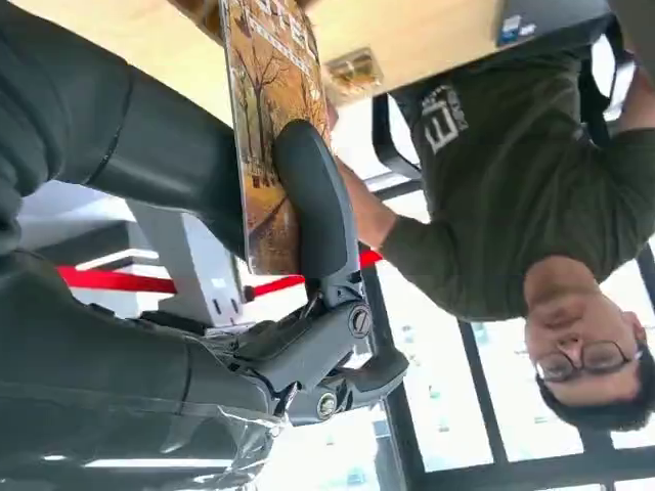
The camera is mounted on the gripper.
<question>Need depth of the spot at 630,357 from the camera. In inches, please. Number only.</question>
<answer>26.0</answer>
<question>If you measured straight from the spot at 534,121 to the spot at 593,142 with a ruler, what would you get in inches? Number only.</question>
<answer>5.9</answer>
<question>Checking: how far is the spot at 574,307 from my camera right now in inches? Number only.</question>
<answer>28.3</answer>
